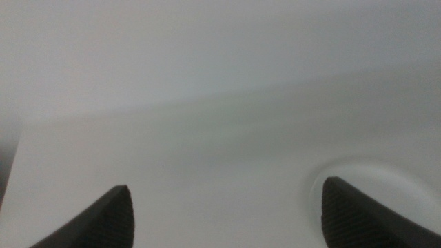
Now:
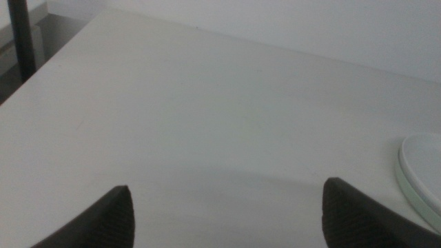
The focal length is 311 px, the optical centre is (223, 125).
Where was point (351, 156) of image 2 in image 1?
[282, 218]
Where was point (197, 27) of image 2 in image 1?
[121, 108]
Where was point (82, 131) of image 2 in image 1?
out of view
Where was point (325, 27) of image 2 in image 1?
[235, 70]
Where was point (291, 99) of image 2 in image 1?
[223, 169]
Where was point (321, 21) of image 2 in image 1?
[230, 67]
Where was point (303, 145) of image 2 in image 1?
[241, 226]
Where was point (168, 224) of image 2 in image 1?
out of view
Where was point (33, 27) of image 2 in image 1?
out of view
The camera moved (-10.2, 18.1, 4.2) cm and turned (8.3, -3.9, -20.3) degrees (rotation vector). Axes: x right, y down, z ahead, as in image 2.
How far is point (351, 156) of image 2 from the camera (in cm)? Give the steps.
Match in image 1: (282, 218)
Lens distortion: small
Without the rotation = (282, 218) rotated by (-8.3, 3.9, 20.3) degrees = (261, 290)
Parallax in y = 290 - 156 = 134 px
Pixels from centre = 290 - 125 = 165 px
Depth = (focal length * move down - pixels from centre * move ahead) / parallax = (311 * 18.1 - 165 * 4.2) / 134 = (5629.1 - 693) / 134 = 4936.1 / 134 = 36.8 cm
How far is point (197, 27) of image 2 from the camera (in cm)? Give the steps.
Match in image 1: (121, 108)
Lens distortion: small
Without the rotation = (121, 108) rotated by (-8.3, 3.9, 20.3) degrees = (148, 122)
Parallax in y = 122 - 27 = 95 px
Pixels from centre = 122 - 125 = -3 px
Depth = (focal length * move down - pixels from centre * move ahead) / parallax = (311 * 18.1 - (-3) * 4.2) / 95 = (5629.1 - (-12.6)) / 95 = 5641.7 / 95 = 59.4 cm
